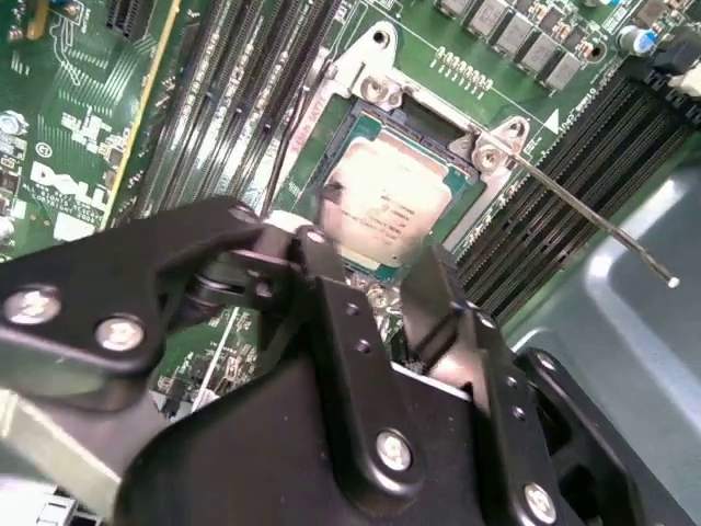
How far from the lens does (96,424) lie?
5.9 centimetres

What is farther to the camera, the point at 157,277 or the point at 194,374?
the point at 194,374

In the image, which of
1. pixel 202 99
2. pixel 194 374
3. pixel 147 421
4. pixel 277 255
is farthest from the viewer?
pixel 194 374

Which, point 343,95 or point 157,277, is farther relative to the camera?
point 343,95

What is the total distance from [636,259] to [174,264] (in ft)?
0.55

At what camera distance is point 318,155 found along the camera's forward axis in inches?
5.97

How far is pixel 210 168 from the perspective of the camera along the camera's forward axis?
0.15m

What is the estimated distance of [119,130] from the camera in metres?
0.15

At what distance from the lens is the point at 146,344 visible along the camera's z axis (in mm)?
64

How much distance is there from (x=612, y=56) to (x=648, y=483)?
0.409 ft

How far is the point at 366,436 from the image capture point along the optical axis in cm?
6.3

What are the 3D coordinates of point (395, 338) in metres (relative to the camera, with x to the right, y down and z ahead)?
(0.022, 0.036, 0.201)

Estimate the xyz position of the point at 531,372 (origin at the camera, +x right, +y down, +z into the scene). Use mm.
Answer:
(48, 30, 114)

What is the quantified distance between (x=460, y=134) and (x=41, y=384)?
13.6cm

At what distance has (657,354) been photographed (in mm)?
143

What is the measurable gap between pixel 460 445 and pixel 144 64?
14.0cm

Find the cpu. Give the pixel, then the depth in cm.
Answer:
[385,186], 15.1 cm

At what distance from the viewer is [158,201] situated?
156mm
